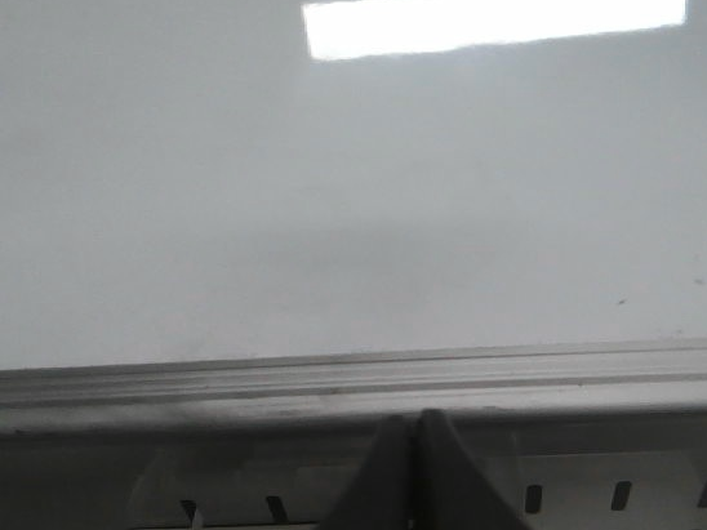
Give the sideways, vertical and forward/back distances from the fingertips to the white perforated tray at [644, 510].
Right by 9 centimetres / down by 10 centimetres / forward by 11 centimetres.
